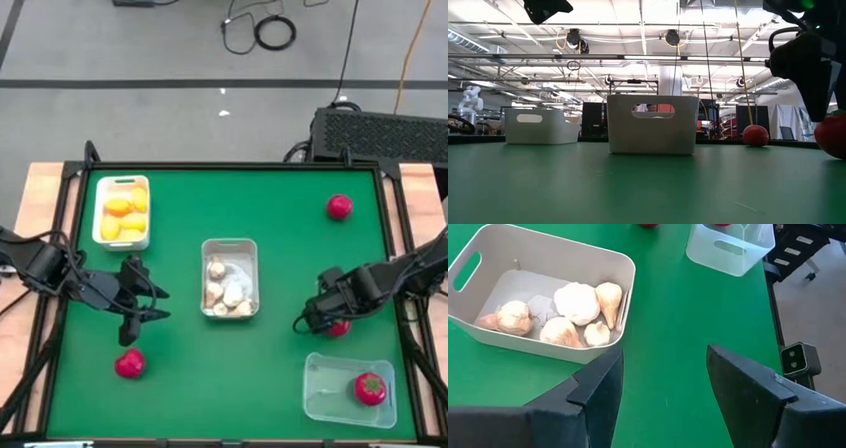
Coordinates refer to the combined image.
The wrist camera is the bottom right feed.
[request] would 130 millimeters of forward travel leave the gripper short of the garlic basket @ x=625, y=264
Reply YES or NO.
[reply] YES.
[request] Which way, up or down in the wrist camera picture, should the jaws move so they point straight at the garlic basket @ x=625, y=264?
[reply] Up.
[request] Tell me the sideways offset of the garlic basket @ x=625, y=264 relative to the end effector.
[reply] Left: 32 millimeters.
